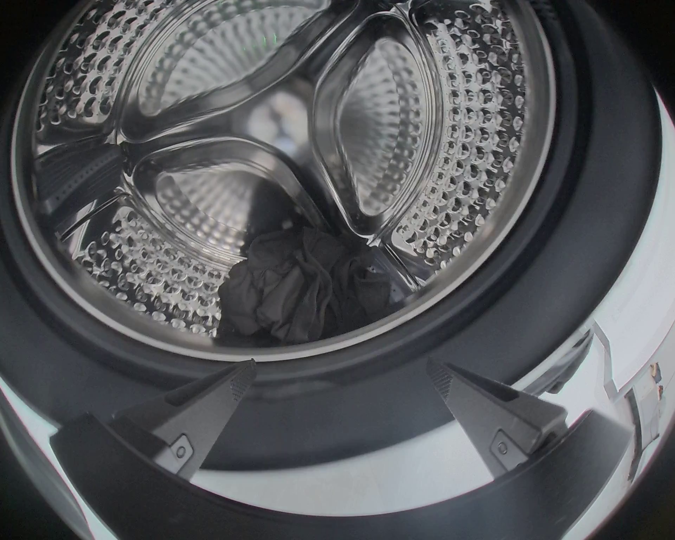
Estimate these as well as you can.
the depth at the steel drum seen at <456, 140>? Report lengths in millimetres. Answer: The steel drum seen at <456, 140> sits about 206 mm away.
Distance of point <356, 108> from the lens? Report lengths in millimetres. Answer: 192 mm, roughly.
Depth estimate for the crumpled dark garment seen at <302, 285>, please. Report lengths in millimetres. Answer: The camera is 172 mm from the crumpled dark garment seen at <302, 285>.
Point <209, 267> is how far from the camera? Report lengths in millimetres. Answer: That's 275 mm.
